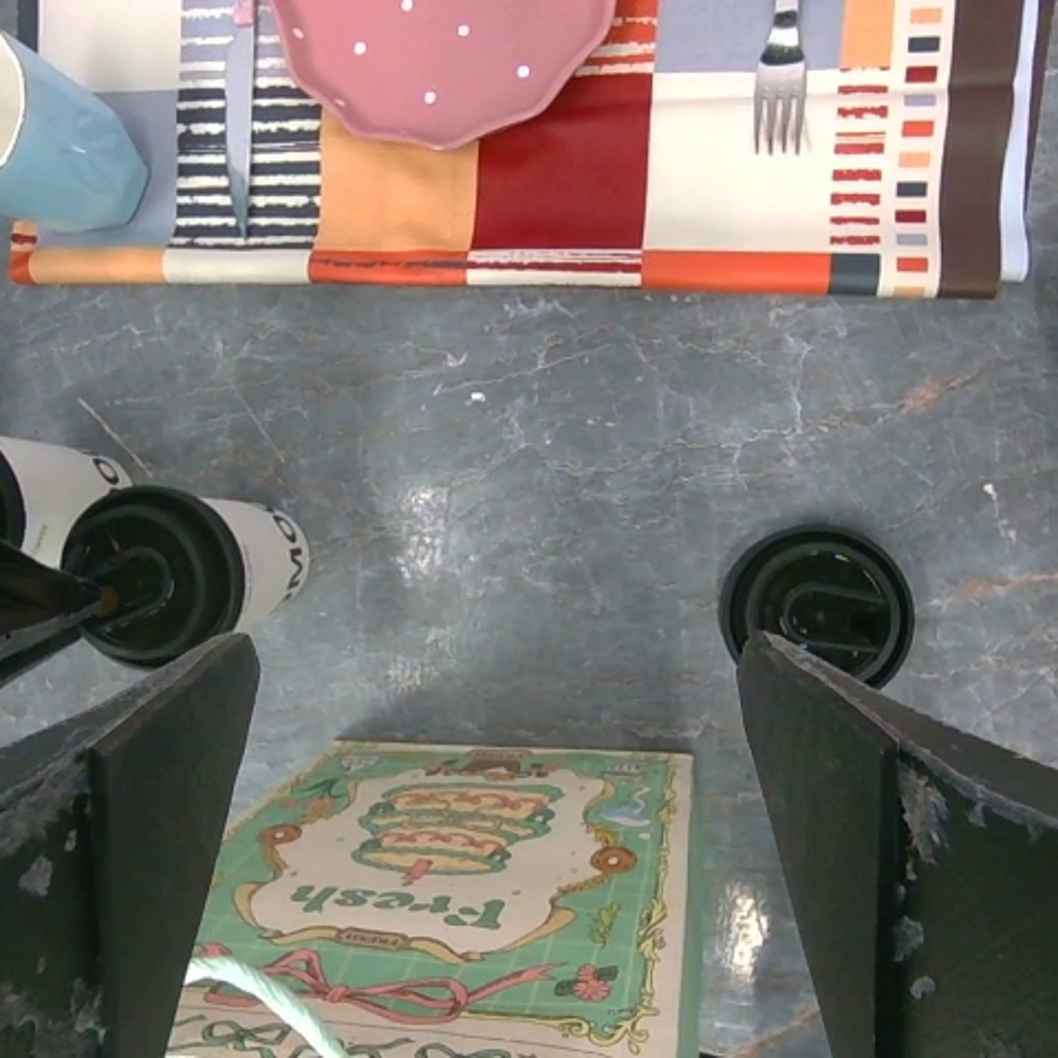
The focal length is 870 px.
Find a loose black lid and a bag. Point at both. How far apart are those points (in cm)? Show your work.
Loose black lid: at (818, 602), depth ≈ 40.8 cm
Bag: at (470, 884), depth ≈ 33.4 cm
Gap across the image ≈ 19.2 cm
Depth gap = 40.8 - 33.4 = 7.4 cm
Straight-line distance = √(gap across the image² + depth gap²) = √(19.2² + 7.4²) = 20.6 cm
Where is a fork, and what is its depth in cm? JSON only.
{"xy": [781, 76], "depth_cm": 43.3}
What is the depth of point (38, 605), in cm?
35.9
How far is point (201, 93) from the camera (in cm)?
50.0
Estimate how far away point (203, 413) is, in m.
0.516
